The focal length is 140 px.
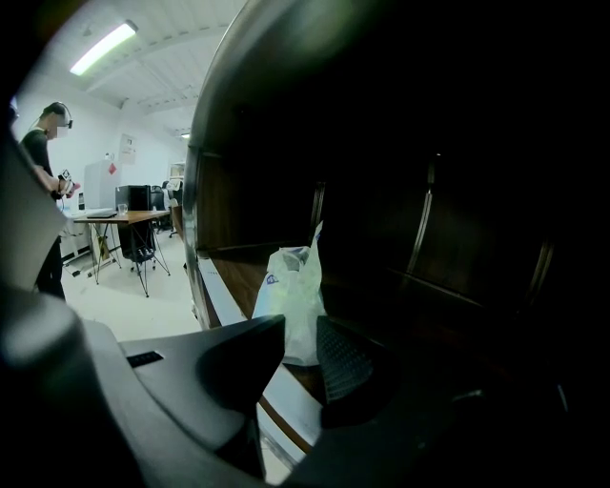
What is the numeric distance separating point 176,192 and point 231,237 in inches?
123.66

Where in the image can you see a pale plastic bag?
(291, 300)

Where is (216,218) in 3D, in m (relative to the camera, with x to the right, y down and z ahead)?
(-0.208, -0.060, 0.303)

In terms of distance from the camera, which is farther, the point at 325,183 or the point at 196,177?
the point at 325,183

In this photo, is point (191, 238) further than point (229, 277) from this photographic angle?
Yes

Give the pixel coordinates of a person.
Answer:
(47, 191)

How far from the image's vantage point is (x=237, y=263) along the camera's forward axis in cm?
26.0

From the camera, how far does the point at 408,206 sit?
0.310 metres

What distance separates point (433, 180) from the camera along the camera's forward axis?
0.843ft

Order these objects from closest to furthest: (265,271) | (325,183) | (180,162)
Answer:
(265,271) < (325,183) < (180,162)

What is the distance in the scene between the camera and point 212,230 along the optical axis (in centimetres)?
30.1

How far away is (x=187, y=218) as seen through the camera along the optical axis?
25.8 cm

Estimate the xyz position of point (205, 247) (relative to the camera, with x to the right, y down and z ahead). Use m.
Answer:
(-0.235, 0.007, 0.298)

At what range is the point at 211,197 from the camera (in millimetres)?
282

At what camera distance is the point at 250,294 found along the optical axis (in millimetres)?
177

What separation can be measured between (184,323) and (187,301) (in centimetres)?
26.0

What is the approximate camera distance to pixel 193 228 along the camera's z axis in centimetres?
27.1

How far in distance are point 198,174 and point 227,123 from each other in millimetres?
138

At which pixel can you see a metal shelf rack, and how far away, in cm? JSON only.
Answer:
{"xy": [221, 294], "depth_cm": 16.9}

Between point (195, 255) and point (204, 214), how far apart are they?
97 mm
